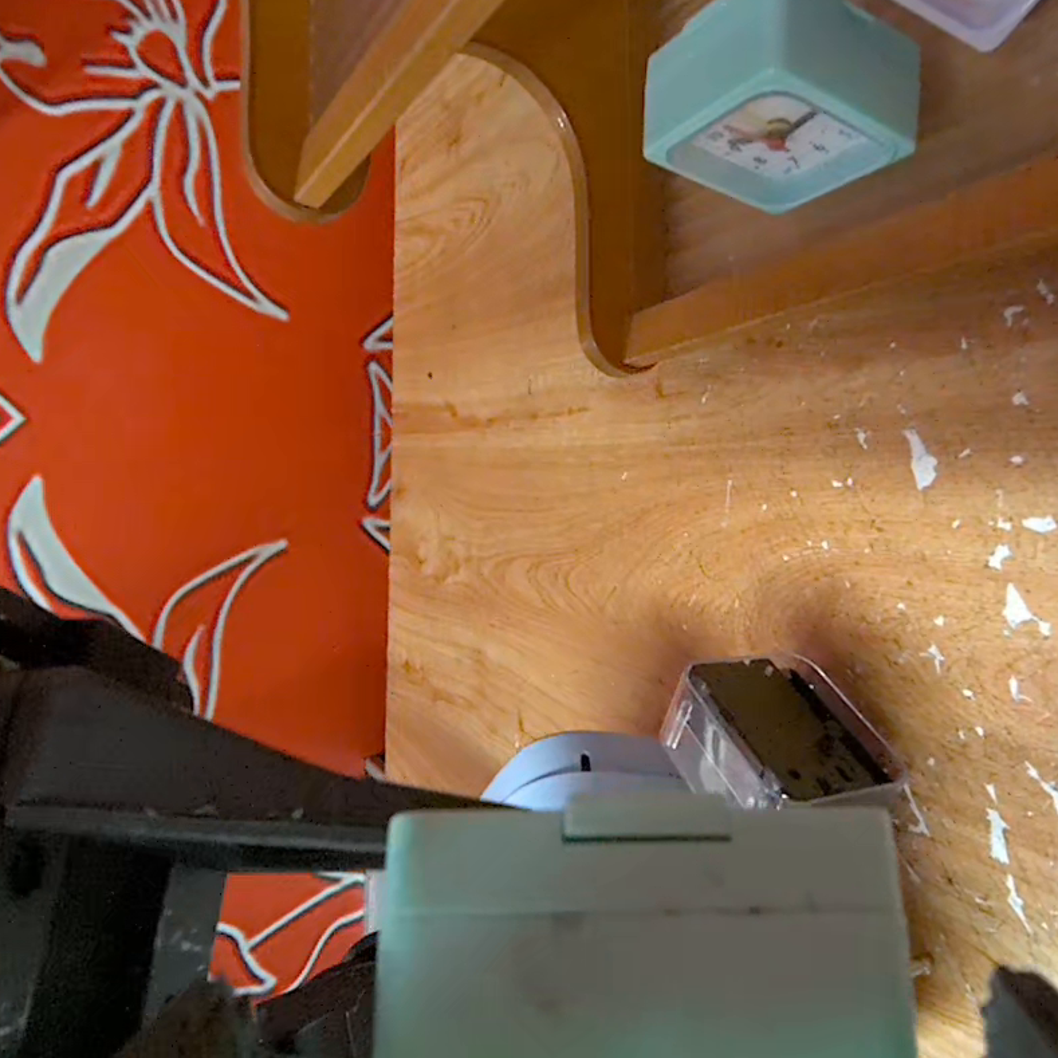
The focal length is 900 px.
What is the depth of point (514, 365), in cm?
52.3
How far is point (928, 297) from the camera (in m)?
0.287
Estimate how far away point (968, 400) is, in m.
0.274
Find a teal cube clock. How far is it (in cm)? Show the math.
Location: (778, 113)
Edge pixels: (674, 39), (905, 155)
Apparent size = sqrt((905 - 674)^2 + (155 - 39)^2) = 258 px
Actual size: about 7.4 cm
Depth = focal length * actual size / apparent size = 900 * 7.4 / 258 = 25.8 cm
